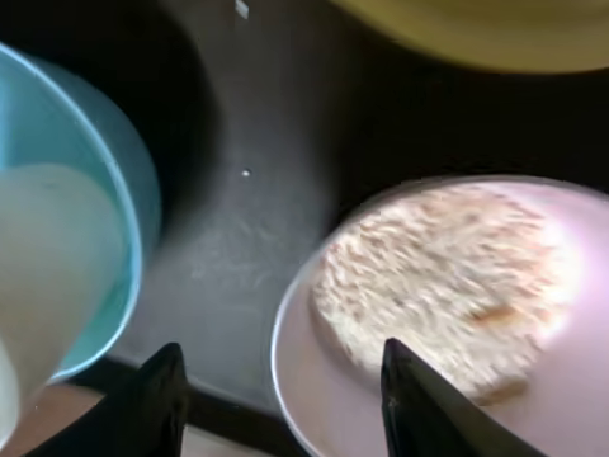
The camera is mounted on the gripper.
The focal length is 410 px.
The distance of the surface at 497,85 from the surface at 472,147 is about 2.1 cm.
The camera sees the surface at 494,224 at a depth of 14.5 cm.
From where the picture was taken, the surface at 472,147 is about 14.7 cm away.
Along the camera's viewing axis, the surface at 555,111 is 14.1 cm out.
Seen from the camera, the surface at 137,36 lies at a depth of 14.1 cm.
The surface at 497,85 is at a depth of 14.0 cm.
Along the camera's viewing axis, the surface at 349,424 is 15.7 cm out.
